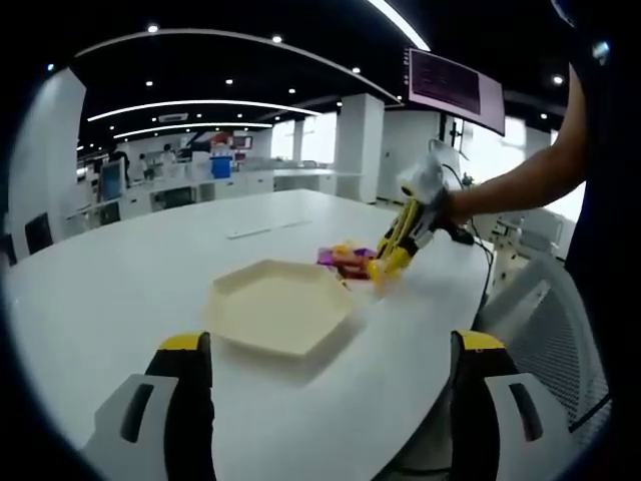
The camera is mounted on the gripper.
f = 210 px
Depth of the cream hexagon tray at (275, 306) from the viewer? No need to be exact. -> 30 centimeters
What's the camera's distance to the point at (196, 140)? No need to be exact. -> 476 centimeters
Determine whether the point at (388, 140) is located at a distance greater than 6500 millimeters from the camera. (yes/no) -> no
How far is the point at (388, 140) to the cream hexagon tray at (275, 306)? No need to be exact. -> 545 centimeters
